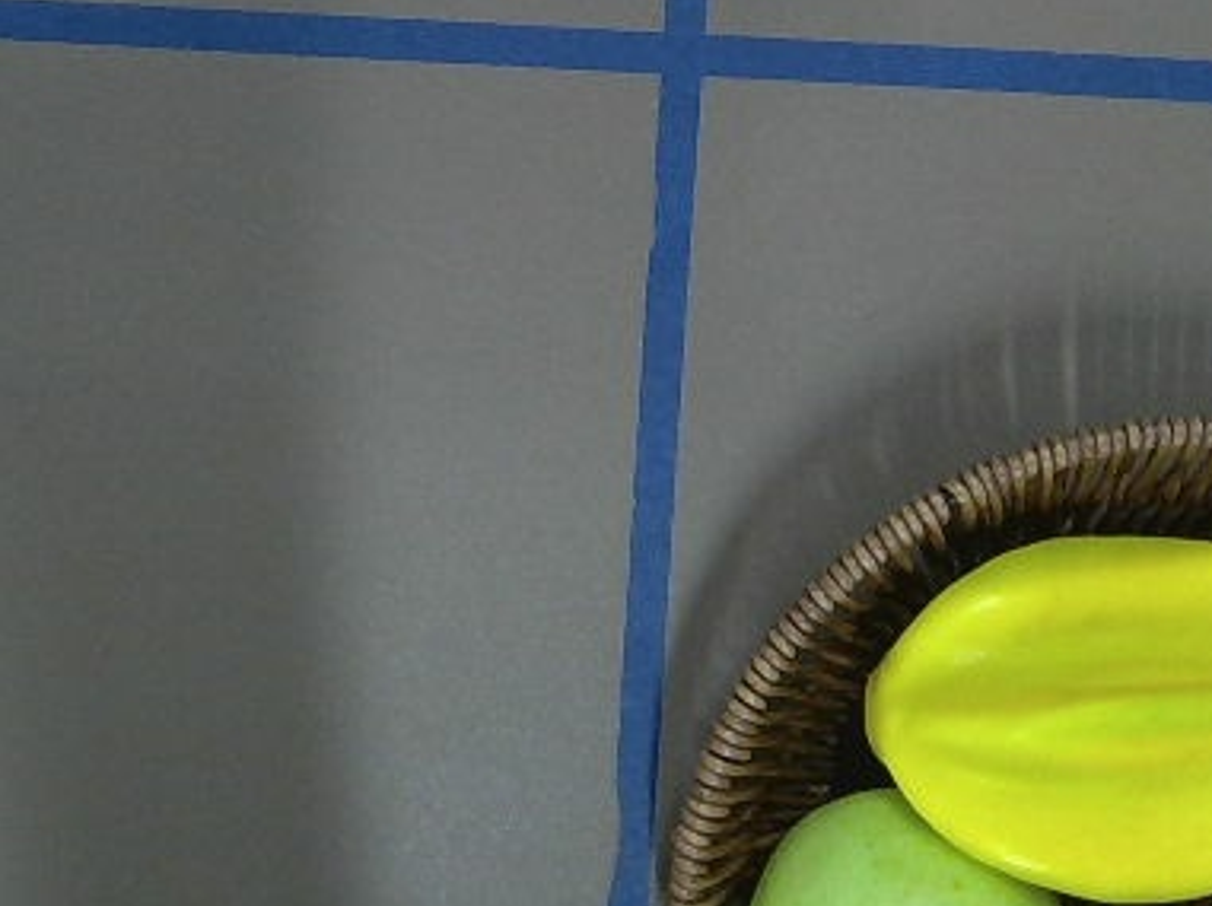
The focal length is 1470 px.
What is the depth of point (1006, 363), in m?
0.356
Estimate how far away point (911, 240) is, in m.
0.355
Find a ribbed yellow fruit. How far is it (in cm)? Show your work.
Location: (1127, 720)
Opposite edges: (1122, 538), (1122, 901)
Span in the image = 901 - 538 = 363 px
Physical span ≈ 7.3 cm
Depth = focal length · physical span / span in the image = 1470 · 7.3 / 363 = 29.6 cm
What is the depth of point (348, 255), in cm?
35.8
